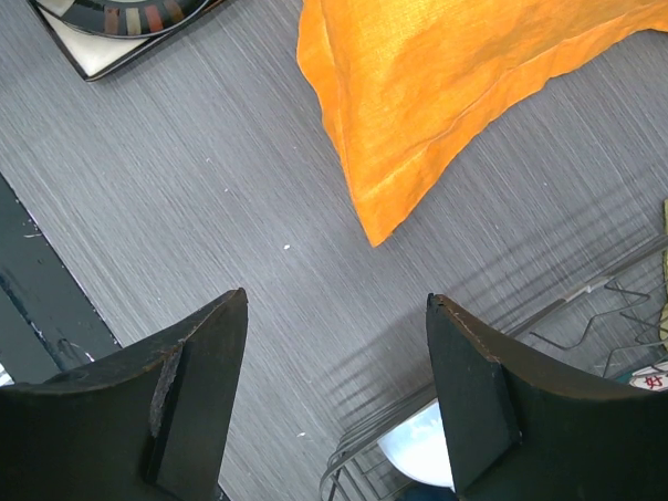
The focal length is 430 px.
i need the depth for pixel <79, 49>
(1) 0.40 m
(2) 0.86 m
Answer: 1
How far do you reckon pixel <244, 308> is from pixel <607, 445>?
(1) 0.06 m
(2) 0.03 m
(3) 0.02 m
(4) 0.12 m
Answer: 4
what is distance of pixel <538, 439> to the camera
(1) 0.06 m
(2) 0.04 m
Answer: 1
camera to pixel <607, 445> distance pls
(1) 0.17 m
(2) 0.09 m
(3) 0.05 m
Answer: 3
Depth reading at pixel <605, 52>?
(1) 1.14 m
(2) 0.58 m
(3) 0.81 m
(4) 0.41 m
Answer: 4
